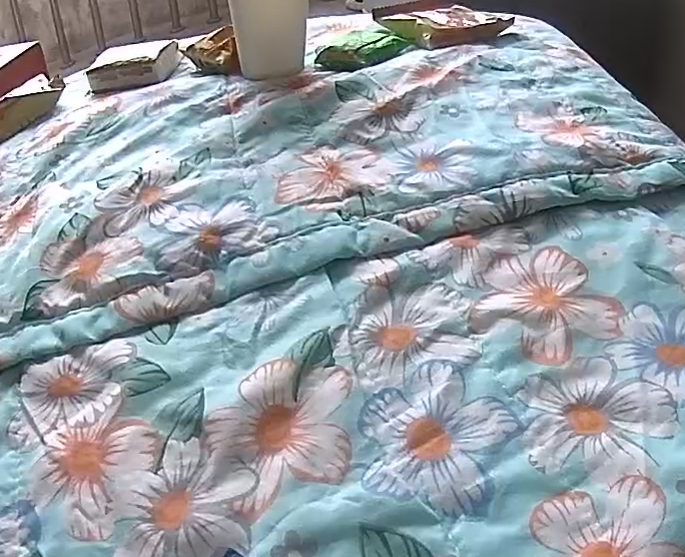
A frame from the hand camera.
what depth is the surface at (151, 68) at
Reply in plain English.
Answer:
Estimated at 509 millimetres.
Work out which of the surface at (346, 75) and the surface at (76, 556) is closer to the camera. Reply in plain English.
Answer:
The surface at (76, 556) is the nearer one.
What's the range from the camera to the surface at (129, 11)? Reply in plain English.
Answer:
The depth is 2121 millimetres.
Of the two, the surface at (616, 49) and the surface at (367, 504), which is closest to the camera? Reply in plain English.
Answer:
The surface at (367, 504) is closest.
